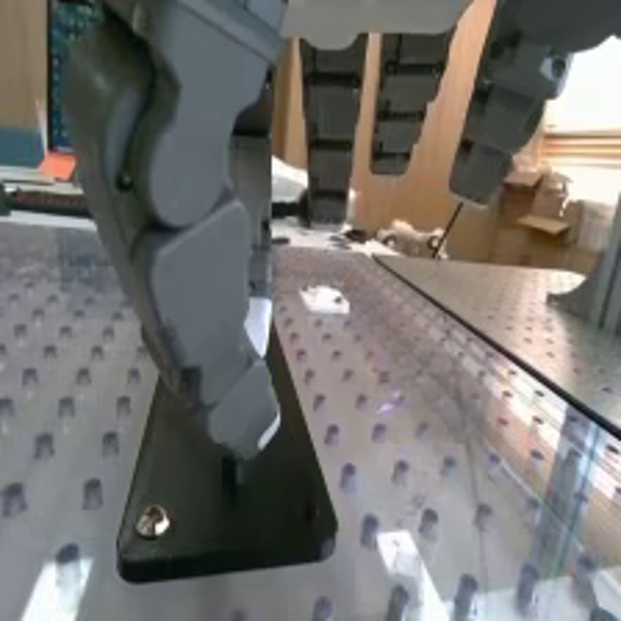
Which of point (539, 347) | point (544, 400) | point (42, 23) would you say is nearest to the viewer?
point (544, 400)

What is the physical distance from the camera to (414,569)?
0.410 ft

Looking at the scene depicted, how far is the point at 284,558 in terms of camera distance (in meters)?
0.12

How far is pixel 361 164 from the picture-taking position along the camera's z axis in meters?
2.73

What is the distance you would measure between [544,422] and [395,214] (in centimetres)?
279.9

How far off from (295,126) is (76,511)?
8.526 ft

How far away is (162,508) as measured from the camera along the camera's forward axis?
0.399 feet

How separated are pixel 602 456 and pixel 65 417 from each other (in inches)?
10.36

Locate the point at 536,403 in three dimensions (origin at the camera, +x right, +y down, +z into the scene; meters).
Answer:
(0.138, 0.044, 0.234)

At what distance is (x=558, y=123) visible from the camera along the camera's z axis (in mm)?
3052

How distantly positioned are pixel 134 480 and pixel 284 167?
3.732 ft

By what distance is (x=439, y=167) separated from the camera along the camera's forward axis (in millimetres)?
2949

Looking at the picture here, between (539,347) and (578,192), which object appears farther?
(578,192)

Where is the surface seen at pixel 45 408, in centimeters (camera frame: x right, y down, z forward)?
(-12.2, 3.4, 17.1)

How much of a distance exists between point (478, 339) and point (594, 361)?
0.10 meters

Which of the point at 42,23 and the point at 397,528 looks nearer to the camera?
the point at 397,528

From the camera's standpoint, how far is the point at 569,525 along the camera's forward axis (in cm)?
15.1

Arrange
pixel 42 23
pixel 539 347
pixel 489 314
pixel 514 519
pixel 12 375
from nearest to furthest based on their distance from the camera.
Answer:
1. pixel 514 519
2. pixel 12 375
3. pixel 539 347
4. pixel 489 314
5. pixel 42 23

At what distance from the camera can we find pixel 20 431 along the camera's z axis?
0.16 meters

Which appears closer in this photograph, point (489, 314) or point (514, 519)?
point (514, 519)

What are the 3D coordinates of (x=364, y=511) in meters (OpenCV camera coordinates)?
(0.019, 0.058, 0.144)

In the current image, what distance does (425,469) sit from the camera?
0.17 meters

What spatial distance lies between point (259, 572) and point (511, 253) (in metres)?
3.42
